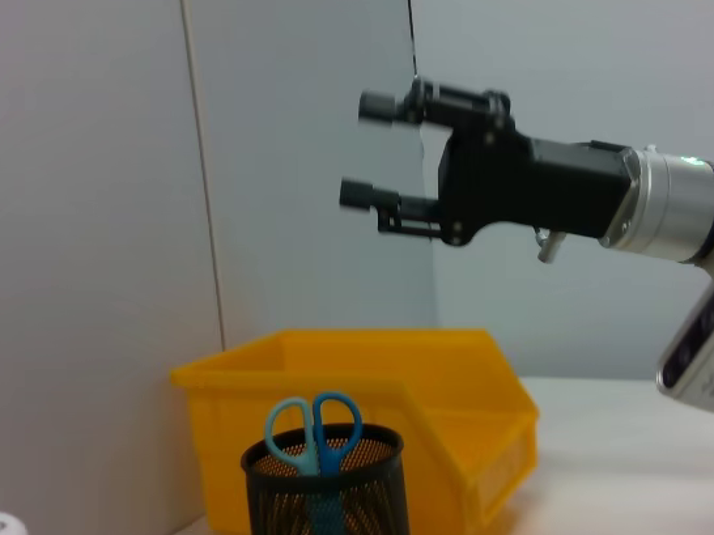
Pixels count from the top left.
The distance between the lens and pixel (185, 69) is 23.7 inches.
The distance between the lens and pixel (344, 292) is 31.4 inches.
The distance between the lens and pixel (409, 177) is 36.8 inches.
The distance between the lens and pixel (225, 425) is 21.3 inches.
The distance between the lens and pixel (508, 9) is 35.7 inches.
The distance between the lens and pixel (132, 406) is 21.5 inches.
